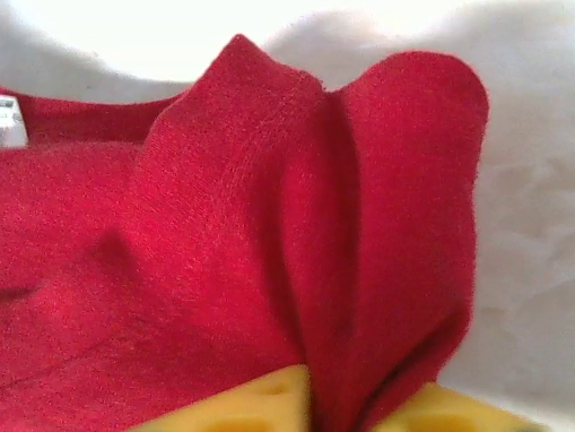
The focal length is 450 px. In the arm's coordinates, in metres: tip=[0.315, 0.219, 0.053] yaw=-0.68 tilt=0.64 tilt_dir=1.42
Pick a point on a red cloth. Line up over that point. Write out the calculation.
Red cloth: at (234, 231)
Where the gripper would land: (338, 387)
Error right in the image ≈ -0.018 m
Error up in the image ≈ 0.033 m
Image right, in the arm's axes = (cos(yaw), sin(yaw)) = (cos(-0.68), sin(-0.68)) = (0.778, -0.629)
Image up, in the arm's axes = (-sin(yaw), cos(yaw)) = (0.629, 0.778)
Move = error right × image right + error up × image up = -0.018 × (0.778, -0.629) + 0.033 × (0.629, 0.778) = (0.007, 0.037) m
New position = tip + move = (0.315, 0.219) + (0.007, 0.037) = (0.322, 0.256) m
Distance to move = √(0.007² + 0.037²) = 0.038 m
Lined up already (within 0.02 m)? 0.038 ≥ 0.02, so no
